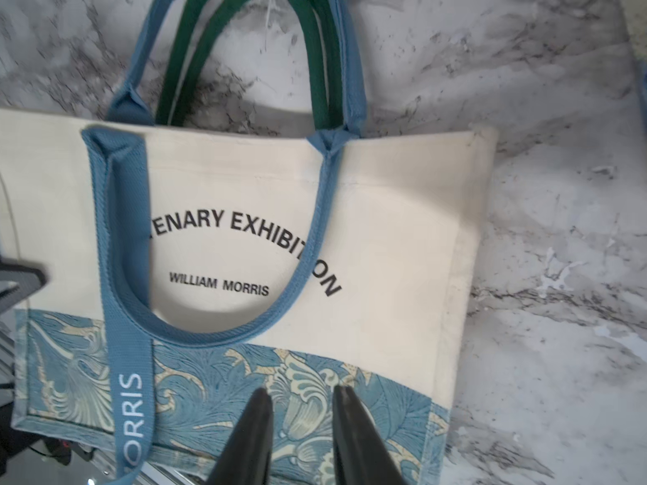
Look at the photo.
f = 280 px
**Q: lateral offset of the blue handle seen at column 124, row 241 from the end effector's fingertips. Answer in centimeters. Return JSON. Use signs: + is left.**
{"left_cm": 12.5}

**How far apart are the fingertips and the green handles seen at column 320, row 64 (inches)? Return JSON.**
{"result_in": 8.3}

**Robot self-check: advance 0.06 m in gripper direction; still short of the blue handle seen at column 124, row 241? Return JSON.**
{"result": true}

